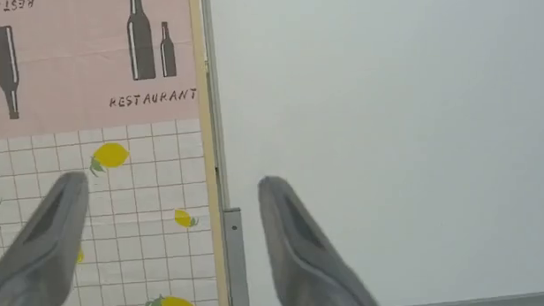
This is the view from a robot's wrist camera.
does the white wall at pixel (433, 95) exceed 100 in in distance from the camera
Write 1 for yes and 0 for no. 0
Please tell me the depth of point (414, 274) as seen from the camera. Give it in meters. 1.18
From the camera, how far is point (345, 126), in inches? 43
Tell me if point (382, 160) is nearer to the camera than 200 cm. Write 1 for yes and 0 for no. 1
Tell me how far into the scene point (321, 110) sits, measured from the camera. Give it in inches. 42
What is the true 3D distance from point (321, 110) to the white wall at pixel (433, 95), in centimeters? 25
